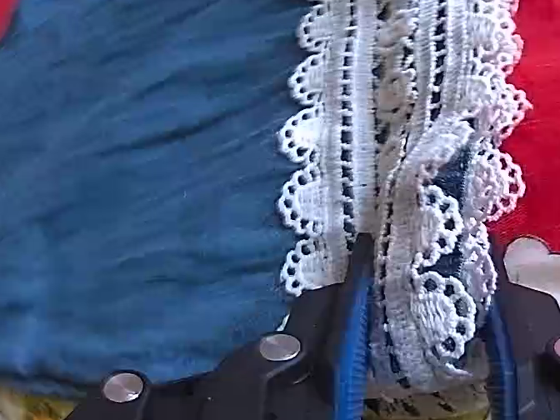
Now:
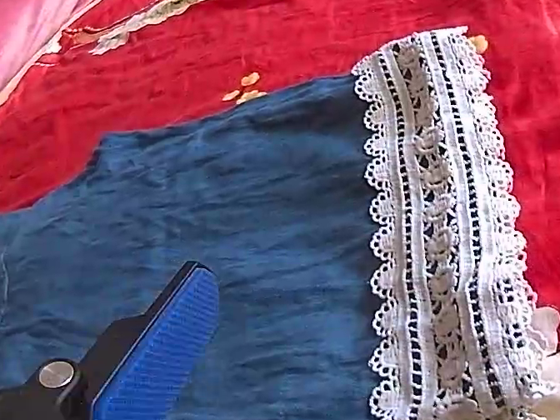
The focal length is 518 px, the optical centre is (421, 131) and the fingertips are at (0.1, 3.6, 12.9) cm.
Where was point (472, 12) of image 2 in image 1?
out of view
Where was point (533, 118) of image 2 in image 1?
out of view
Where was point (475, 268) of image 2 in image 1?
[429, 131]
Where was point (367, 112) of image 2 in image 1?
out of view
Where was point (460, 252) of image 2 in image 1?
[414, 107]
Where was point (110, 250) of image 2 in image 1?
[6, 126]
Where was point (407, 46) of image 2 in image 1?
out of view
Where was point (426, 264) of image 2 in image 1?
[372, 125]
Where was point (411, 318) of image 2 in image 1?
[343, 212]
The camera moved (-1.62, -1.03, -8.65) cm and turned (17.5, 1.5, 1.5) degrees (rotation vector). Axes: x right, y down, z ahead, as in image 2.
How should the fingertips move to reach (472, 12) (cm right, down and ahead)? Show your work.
Same point in image 1: out of view, so can't triangulate
Depth by eye ≈ 32.8 cm
Right of the camera ≈ 3.3 cm
Down from the camera ≈ -7.7 cm
From the fingertips = (right, down, depth) - fingertips = (3.3, -7.7, 32.8) - (0.1, 3.6, 12.9) = (3.2, -11.3, 19.9) cm
Is that point where the fingertips would close? no
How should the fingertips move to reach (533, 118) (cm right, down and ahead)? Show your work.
Same point in image 1: out of view, so can't triangulate
Depth by eye ≈ 25.8 cm
Right of the camera = (x - centre x) * depth / focal length = (533 - 421) * 25.8 / 518 = 5.6 cm
Down from the camera = (y - centre y) * depth / focal length = (118 - 131) * 25.8 / 518 = -0.6 cm
From the fingertips = (right, down, depth) - fingertips = (5.6, -0.6, 25.8) - (0.1, 3.6, 12.9) = (5.5, -4.2, 12.9) cm
Is that point where the fingertips would close? no
